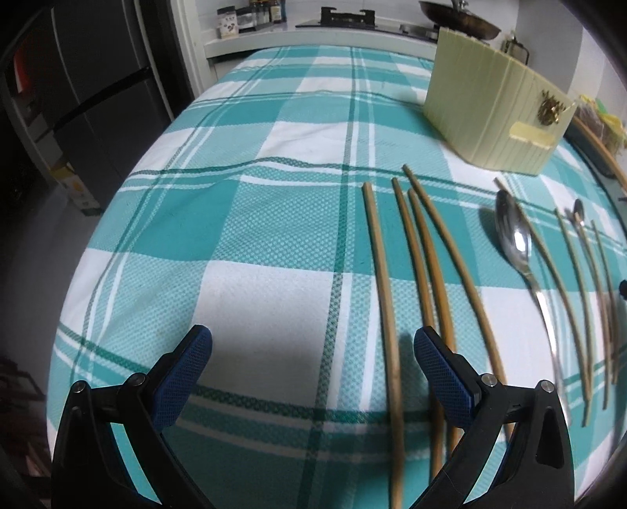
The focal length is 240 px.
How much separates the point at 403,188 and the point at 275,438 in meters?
0.186

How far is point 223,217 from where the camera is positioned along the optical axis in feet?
0.528

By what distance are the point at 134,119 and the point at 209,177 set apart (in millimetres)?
785

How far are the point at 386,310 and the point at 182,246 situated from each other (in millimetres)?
137

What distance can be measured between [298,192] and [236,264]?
0.226ft

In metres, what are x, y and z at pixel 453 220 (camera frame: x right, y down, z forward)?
(0.106, -0.029, 0.157)

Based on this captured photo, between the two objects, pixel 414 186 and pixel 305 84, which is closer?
pixel 414 186

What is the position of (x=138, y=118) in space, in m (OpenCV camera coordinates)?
(-0.598, -0.488, 0.572)

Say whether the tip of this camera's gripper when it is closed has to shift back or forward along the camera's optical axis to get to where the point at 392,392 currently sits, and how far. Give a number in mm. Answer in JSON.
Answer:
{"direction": "back", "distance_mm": 28}

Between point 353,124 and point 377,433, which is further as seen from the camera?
point 353,124

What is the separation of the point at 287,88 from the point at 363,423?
0.379 meters

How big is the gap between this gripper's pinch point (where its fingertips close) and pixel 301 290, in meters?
0.018

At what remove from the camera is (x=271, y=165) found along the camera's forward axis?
0.613ft

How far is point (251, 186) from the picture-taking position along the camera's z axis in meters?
0.175

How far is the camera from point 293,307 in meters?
0.128

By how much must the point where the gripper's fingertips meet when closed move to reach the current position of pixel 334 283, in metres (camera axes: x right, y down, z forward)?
(0.013, -0.021, 0.004)

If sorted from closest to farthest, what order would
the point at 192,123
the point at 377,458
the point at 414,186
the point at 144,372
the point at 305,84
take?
the point at 377,458, the point at 144,372, the point at 414,186, the point at 192,123, the point at 305,84

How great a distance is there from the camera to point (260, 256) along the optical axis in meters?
0.144

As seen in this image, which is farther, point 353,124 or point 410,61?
point 410,61

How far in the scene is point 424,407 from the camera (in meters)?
0.098

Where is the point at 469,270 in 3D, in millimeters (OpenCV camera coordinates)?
(105, 7, 136)

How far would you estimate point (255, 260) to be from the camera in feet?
0.469

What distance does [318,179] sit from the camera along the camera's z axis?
0.177 meters

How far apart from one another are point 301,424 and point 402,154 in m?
0.219

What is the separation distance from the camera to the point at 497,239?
0.148 m

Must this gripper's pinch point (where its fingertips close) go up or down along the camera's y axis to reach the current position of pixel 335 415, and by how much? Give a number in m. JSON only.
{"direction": "down", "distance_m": 0.041}

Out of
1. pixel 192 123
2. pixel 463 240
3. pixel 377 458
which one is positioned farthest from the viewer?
pixel 192 123
